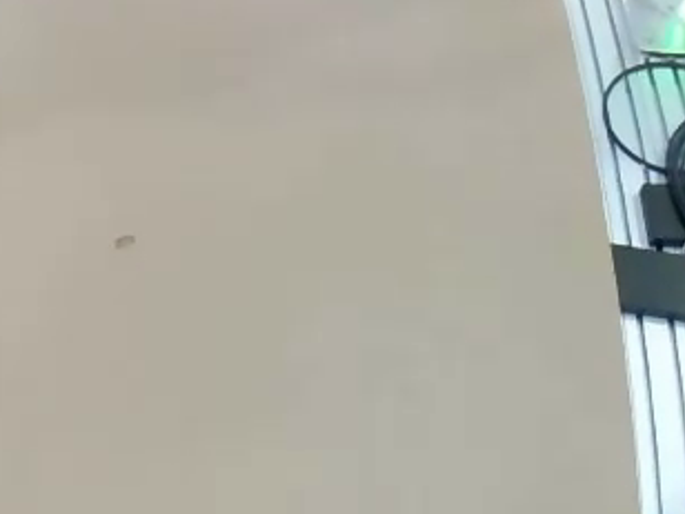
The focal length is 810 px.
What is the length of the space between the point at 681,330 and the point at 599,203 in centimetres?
19.0

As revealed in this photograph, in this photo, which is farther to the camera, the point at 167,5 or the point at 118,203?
the point at 167,5

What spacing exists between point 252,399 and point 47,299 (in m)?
0.177

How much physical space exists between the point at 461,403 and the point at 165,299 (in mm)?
219

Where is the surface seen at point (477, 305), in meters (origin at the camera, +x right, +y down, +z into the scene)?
(0.092, 0.033, 0.546)

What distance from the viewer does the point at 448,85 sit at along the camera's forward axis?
2.077ft

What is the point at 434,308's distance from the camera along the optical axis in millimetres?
548

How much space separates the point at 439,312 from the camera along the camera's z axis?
1.790 feet

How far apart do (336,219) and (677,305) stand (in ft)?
1.073

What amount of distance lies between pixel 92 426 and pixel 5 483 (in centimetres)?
7.6

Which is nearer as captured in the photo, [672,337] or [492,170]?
[492,170]

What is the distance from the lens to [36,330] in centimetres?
55.8

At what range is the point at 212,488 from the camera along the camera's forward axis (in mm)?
501

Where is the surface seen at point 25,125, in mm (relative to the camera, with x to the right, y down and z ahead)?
(-267, -116, 645)

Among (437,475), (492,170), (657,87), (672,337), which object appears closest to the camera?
(437,475)

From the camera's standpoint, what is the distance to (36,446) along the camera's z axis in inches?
20.44

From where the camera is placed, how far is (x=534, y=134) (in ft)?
1.993

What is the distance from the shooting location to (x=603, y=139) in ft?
2.555

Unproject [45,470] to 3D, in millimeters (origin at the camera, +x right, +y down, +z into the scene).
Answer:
(-203, 143, 511)

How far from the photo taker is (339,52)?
65.5 cm

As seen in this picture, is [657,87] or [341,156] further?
[657,87]

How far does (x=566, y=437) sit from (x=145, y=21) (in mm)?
495

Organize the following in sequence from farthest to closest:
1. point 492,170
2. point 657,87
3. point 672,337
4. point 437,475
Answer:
point 657,87
point 672,337
point 492,170
point 437,475
